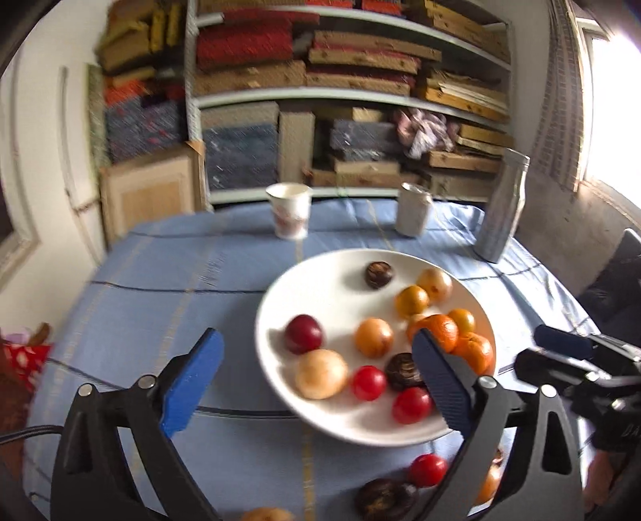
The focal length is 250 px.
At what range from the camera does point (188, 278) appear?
330 millimetres

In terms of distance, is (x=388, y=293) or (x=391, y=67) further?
(x=391, y=67)

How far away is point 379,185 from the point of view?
1.27 meters

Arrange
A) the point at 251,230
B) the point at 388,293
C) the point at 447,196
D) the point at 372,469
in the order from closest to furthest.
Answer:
1. the point at 372,469
2. the point at 388,293
3. the point at 251,230
4. the point at 447,196

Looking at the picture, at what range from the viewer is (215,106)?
0.97 meters

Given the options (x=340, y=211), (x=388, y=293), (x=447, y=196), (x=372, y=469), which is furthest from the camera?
(x=447, y=196)

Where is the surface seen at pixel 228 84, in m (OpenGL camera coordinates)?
(-0.422, 0.822, -0.877)

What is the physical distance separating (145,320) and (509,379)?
1.482ft

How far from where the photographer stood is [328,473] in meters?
0.14

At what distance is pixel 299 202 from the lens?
39.1 cm

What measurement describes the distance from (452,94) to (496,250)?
1108 mm

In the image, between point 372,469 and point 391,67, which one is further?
point 391,67

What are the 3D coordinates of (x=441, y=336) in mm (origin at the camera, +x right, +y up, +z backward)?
(107, -67, -191)

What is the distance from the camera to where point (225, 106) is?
97.7cm

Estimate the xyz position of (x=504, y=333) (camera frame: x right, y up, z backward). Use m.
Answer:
(0.246, -0.096, -0.251)

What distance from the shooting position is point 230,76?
0.85 meters

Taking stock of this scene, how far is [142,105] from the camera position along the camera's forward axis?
894 millimetres

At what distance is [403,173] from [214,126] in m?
1.03

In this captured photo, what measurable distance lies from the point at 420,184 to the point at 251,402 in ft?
4.60

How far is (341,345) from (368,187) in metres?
1.16

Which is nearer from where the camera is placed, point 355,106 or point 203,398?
point 203,398

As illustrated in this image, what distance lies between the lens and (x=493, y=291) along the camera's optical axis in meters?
0.32

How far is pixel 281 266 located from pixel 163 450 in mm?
328
